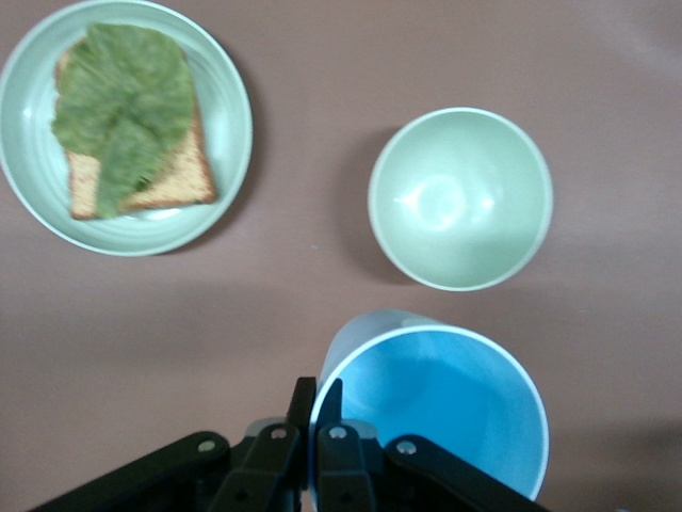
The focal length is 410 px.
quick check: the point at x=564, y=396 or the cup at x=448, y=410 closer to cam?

The cup at x=448, y=410 is closer to the camera.

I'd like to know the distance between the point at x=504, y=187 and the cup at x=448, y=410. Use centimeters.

The distance is about 21.7 centimeters.

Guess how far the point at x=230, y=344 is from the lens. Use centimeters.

Close to 36.2 centimeters.

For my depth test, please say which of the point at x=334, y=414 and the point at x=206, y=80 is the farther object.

I think the point at x=206, y=80.

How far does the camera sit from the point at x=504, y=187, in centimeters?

Maybe 33.4 centimeters.

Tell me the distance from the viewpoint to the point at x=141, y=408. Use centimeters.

36.3 centimeters, roughly.

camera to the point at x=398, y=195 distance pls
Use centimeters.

Depth: 34.3 centimeters.

